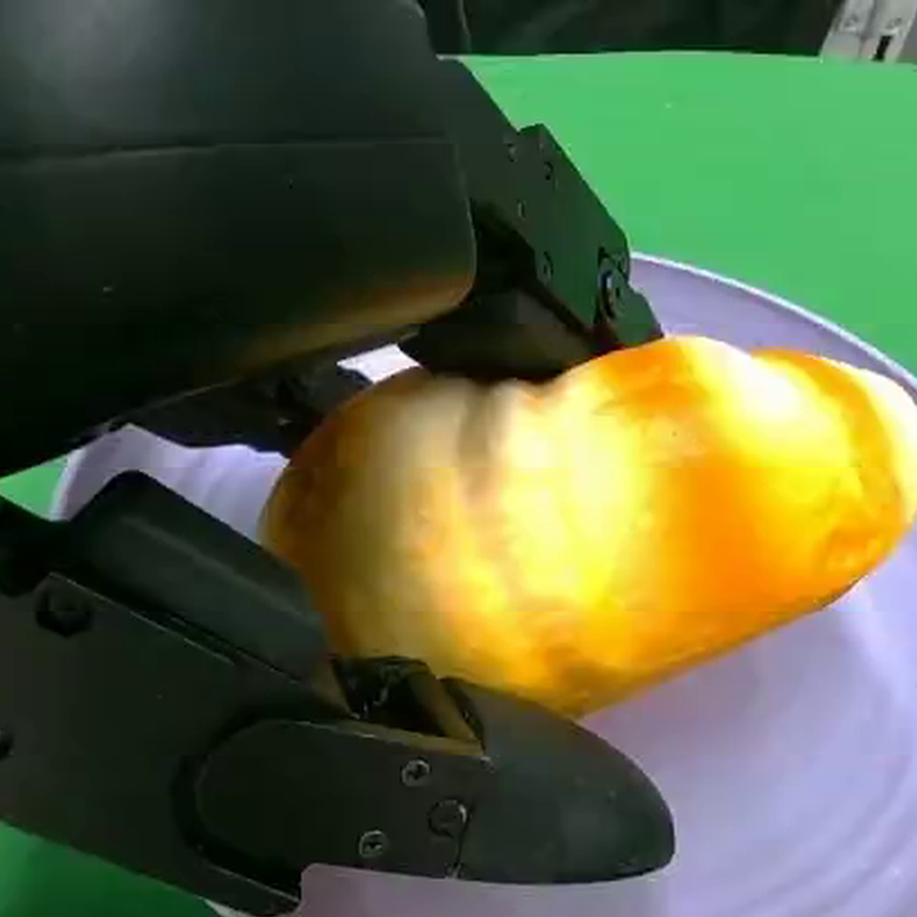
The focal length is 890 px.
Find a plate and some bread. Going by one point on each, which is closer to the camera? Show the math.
Plate: pixel (864, 774), depth ≈ 16.4 cm
Bread: pixel (563, 540), depth ≈ 12.0 cm
Depths: 12.0 < 16.4
Closer to the camera: bread
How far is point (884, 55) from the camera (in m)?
0.869
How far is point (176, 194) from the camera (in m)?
0.064
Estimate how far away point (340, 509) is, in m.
0.126
